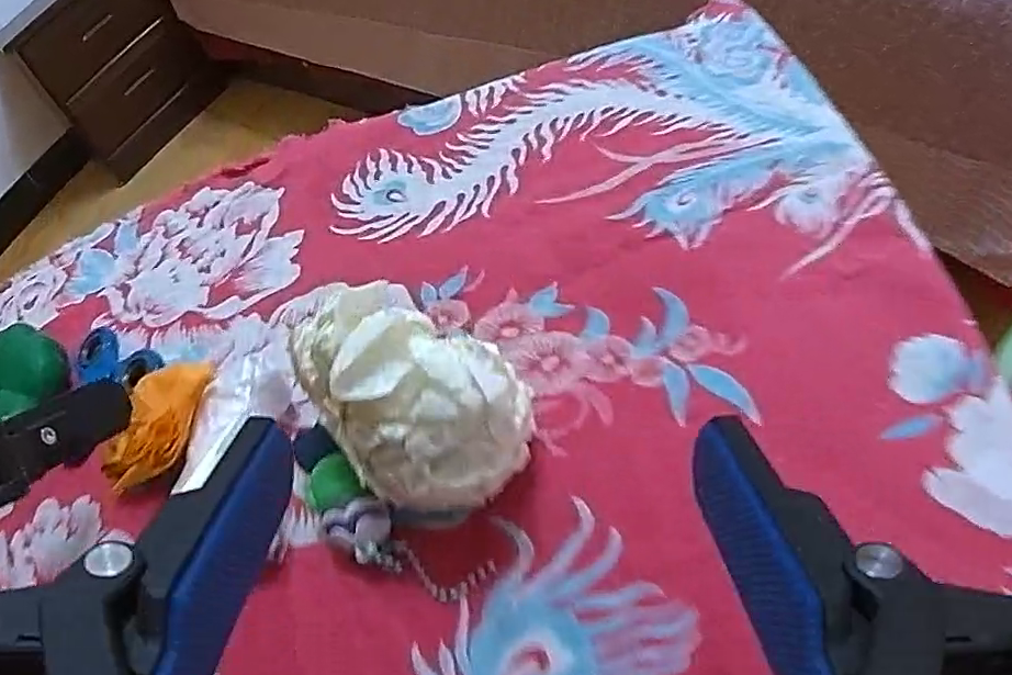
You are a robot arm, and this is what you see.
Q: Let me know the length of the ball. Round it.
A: 7 centimeters.
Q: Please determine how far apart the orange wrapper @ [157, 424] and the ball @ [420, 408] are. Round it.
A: 12 centimeters.
